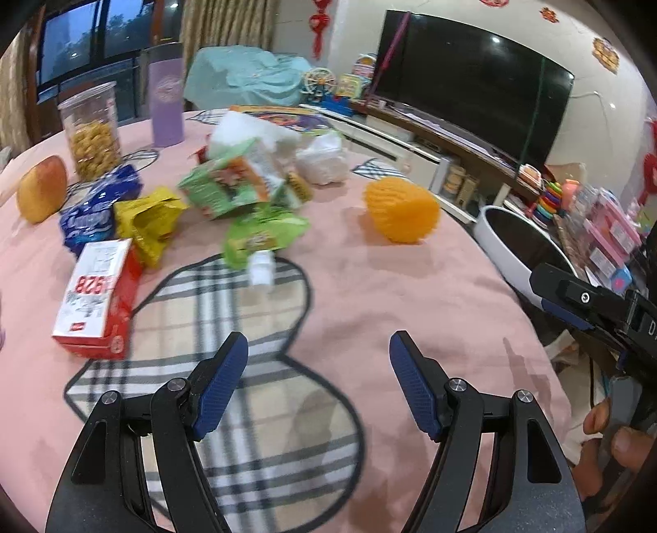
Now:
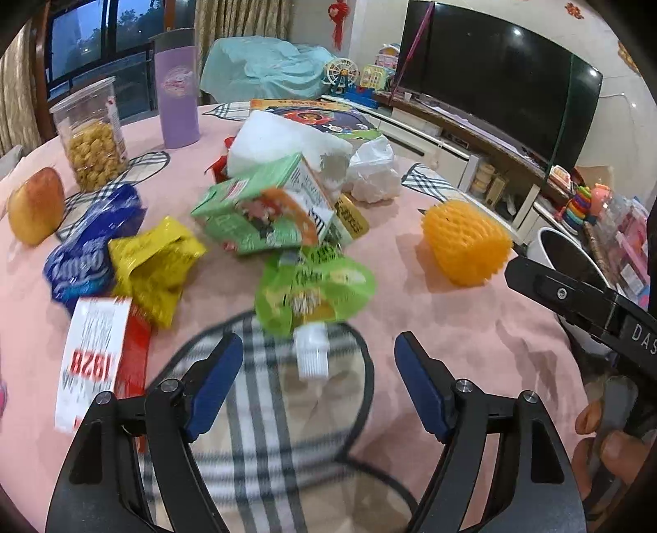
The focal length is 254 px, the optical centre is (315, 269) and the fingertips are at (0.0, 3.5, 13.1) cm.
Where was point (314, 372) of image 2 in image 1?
[261, 282]
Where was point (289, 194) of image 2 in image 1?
[248, 162]
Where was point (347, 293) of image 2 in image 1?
[287, 228]
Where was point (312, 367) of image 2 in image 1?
[259, 278]
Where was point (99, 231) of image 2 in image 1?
[107, 196]
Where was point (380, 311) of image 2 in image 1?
[322, 257]
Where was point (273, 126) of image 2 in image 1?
[242, 121]
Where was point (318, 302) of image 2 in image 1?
[266, 237]
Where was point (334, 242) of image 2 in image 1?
[286, 206]
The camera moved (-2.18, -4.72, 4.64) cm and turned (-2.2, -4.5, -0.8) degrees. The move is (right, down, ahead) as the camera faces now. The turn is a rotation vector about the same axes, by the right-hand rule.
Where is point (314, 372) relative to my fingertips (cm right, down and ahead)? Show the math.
In image 1: (261, 282)
Lens distortion: small
Corrected for the turn = (261, 282) rotated by (2.2, 4.5, 0.8) degrees = (281, 272)
Shift in y = 272 - 372 = -100 px
Pixels from centre = 272 - 269 = 3 px
Depth = (focal length * move down - pixels from centre * move ahead) / shift = (254 * (-4.72) - 3 * 4.64) / (-100) = (-1198.88 - 13.92) / (-100) = -1212.8 / (-100) = 12.1 cm
Right of the camera ~ -0.1 cm
Down from the camera ~ 5.2 cm
From the fingertips = (right, down, depth) - fingertips = (-0.1, 5.2, 12.1) - (0.0, 3.5, 13.1) = (-0.1, 1.7, -1.0) cm
Between the fingers? maybe
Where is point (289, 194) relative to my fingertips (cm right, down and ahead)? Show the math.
In image 1: (248, 162)
Lens distortion: too large to triangulate
Estimated depth ~ 12.3 cm
Right of the camera ~ -1.3 cm
Down from the camera ~ -3.8 cm
From the fingertips = (right, down, depth) - fingertips = (-1.3, -3.8, 12.3) - (0.0, 3.5, 13.1) = (-1.3, -7.3, -0.8) cm
Between the fingers? no
